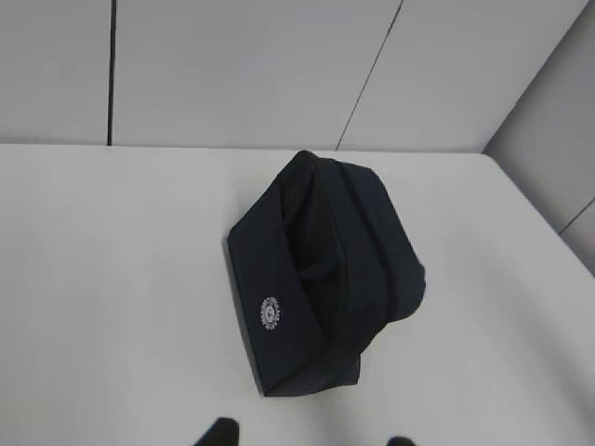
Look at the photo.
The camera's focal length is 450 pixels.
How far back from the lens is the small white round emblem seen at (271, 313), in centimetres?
Looks like 42.9 cm.
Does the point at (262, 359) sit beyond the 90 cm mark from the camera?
No
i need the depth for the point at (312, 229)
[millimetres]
The point at (312, 229) sits about 415 mm away.
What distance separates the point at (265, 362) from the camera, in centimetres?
Approximately 42.1 cm.
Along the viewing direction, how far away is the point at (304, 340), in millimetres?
Approximately 393 mm.
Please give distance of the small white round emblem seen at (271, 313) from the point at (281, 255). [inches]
They're about 2.2 in apart.
